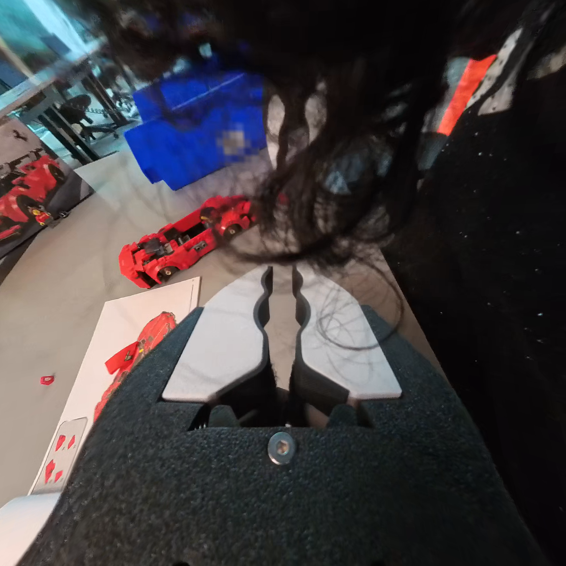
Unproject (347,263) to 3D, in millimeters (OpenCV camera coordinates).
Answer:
(61, -19, 225)

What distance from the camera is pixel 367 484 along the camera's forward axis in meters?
0.044

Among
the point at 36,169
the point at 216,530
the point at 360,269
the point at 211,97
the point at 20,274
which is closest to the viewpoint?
the point at 216,530

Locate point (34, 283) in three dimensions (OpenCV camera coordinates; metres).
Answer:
(-0.379, 0.001, 0.363)

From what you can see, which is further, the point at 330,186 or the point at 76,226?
the point at 76,226

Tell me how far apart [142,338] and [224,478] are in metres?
0.239

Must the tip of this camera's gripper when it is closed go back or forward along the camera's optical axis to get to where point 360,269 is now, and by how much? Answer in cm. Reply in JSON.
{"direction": "forward", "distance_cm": 7.4}

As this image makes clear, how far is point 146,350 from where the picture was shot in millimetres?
234

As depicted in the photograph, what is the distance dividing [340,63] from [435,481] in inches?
3.75

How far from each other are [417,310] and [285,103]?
172mm

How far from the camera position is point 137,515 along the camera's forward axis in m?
0.041

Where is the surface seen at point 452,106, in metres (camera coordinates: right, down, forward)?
(0.107, -0.111, 0.150)

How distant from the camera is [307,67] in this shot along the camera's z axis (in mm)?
62

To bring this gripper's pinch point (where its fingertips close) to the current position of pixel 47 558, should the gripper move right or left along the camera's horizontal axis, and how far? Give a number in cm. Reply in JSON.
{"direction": "left", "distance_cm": 3.9}

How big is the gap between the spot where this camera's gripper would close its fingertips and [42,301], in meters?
0.384

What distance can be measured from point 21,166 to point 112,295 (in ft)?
1.159

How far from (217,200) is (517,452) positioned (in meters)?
0.340

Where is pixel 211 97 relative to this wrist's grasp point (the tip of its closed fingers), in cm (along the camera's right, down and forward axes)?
(-9.9, -24.8, 18.4)

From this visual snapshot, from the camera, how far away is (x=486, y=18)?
7.6 cm

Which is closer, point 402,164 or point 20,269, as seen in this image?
point 402,164

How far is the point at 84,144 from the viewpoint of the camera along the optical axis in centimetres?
263.0

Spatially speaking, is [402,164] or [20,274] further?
[20,274]

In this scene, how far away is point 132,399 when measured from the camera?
6.4 cm

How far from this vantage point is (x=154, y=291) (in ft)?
0.911

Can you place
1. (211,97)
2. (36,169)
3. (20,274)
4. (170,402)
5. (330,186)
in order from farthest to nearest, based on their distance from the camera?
(36,169)
(20,274)
(211,97)
(330,186)
(170,402)

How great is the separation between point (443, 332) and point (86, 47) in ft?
15.779

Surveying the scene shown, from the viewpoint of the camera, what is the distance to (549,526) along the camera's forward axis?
10.9cm
